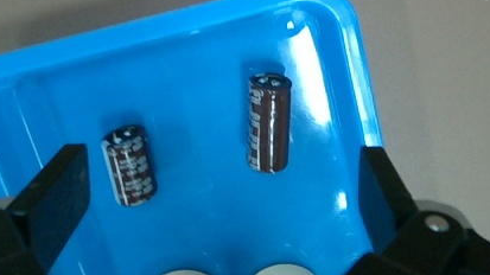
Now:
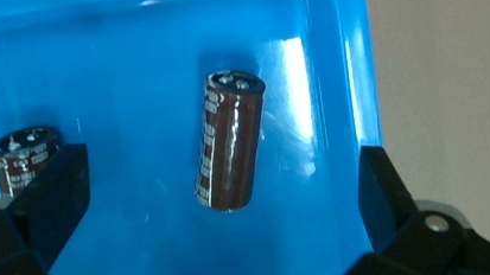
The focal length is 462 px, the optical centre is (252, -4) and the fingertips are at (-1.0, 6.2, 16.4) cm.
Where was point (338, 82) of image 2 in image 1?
[343, 76]
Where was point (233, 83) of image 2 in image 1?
[268, 82]
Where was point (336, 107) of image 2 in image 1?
[343, 93]
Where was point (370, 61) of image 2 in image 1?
[364, 59]
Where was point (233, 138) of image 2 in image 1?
[272, 121]
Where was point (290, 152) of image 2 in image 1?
[312, 128]
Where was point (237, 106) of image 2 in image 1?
[274, 98]
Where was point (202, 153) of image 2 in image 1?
[250, 133]
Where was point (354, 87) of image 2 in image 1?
[355, 80]
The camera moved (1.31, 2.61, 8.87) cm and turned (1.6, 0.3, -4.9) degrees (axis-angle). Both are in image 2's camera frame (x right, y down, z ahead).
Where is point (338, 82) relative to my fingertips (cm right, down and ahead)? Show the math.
Match in image 1: (343, 76)
Lens distortion: small
Corrected for the turn = (343, 76) rotated by (-1.6, -0.3, 4.9) degrees = (333, 97)
Disparity in y = 97 − 82 = 15 px
Pixels from centre = 97 − (-4) = 101 px
Depth = (focal length × move down − pixels from centre × move ahead) / disparity = (462 × 2.61 − 101 × 8.87) / 15 = (1205.82 − 895.87) / 15 = 309.95 / 15 = 20.7 cm
Right of the camera = (x − centre x) × depth / focal length = (338 − 252) × 20.7 / 462 = 3.9 cm
Down from the camera = (y − centre y) × depth / focal length = (82 − (-4)) × 20.7 / 462 = 3.9 cm
Offset = (right, down, depth) − fingertips = (3.9, 3.9, 20.7) − (-1.0, 6.2, 16.4) = (4.9, -2.3, 4.3) cm
Would the fingertips close on that exact spot? no
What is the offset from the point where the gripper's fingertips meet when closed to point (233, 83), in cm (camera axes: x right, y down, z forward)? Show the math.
Match in image 1: (268, 82)
Lens distortion: small
Corrected for the turn = (268, 82) rotated by (-1.6, -0.3, 4.9) degrees = (258, 96)
Disparity in x = 258 − 233 = 25 px
Pixels from centre = 258 − 252 = 6 px
Depth = (focal length × move right − pixels from centre × move ahead) / disparity = (462 × 1.31 − 6 × 8.87) / 25 = (605.22 − 53.22) / 25 = 552 / 25 = 22.1 cm
Right of the camera = (x − centre x) × depth / focal length = (233 − 252) × 22.1 / 462 = -0.9 cm
Down from the camera = (y − centre y) × depth / focal length = (83 − (-4)) × 22.1 / 462 = 4.2 cm
Offset = (right, down, depth) − fingertips = (-0.9, 4.2, 22.1) − (-1.0, 6.2, 16.4) = (0.1, -2.0, 5.7) cm
Would the fingertips close on that exact spot? no
